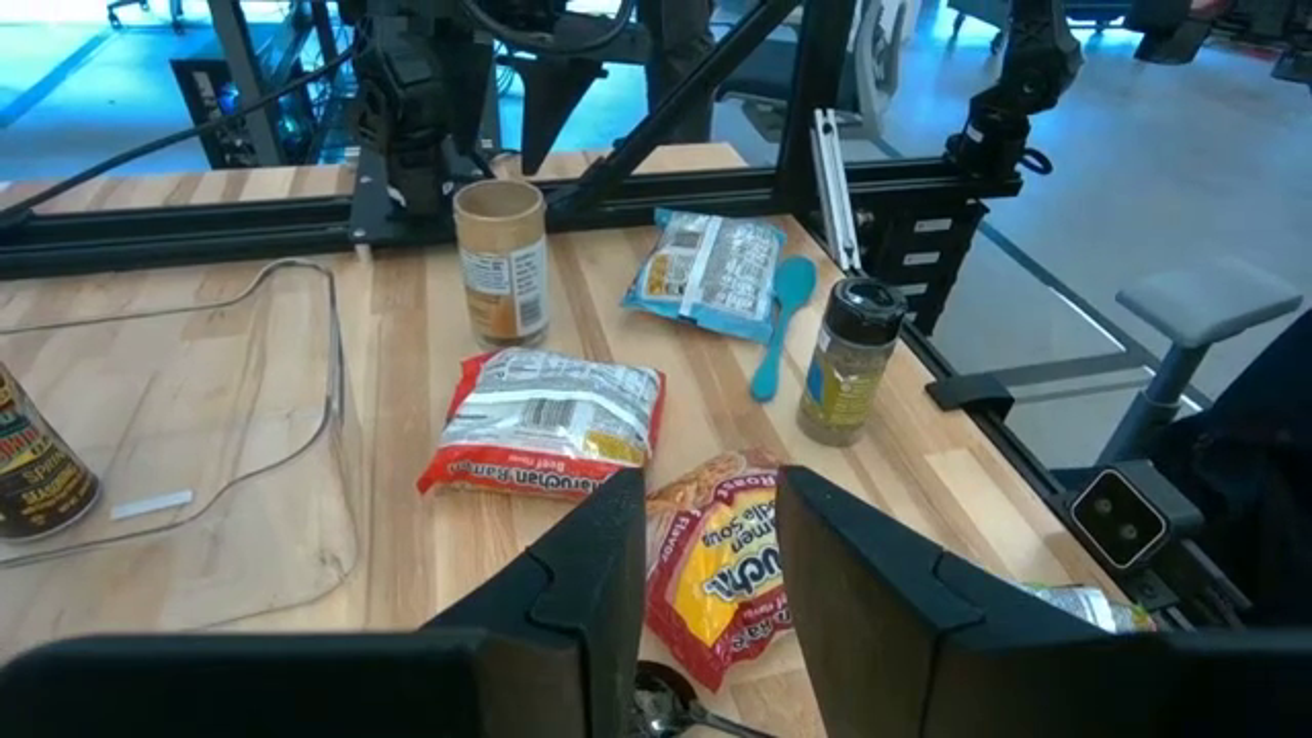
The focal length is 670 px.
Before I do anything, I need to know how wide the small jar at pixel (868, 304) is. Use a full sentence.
The small jar at pixel (868, 304) is approximately 4.1 centimeters in width.
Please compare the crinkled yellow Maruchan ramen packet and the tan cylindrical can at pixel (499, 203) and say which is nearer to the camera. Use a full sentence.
When the crinkled yellow Maruchan ramen packet and the tan cylindrical can at pixel (499, 203) are compared by distance to the camera, the closer is the crinkled yellow Maruchan ramen packet.
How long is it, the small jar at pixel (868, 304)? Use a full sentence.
The longest visible dimension of the small jar at pixel (868, 304) is 11.0 centimeters.
